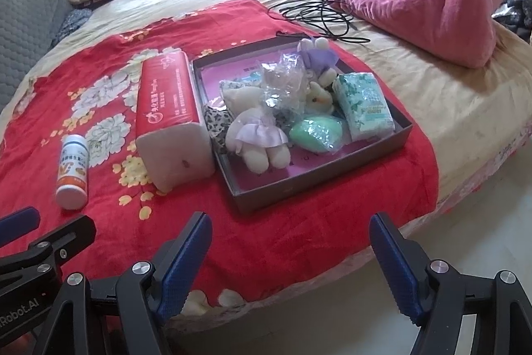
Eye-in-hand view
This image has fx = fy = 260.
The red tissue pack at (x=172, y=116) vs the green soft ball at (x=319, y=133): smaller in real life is the green soft ball.
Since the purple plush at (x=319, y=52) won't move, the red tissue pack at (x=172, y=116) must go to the right in the image to meet it.
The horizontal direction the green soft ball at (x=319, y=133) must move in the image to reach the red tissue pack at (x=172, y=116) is left.
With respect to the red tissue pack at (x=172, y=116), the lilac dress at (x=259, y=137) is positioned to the right in the frame.
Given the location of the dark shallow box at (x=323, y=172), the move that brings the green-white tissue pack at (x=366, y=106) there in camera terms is 5.1 cm left, 7.2 cm down and 1.4 cm back.
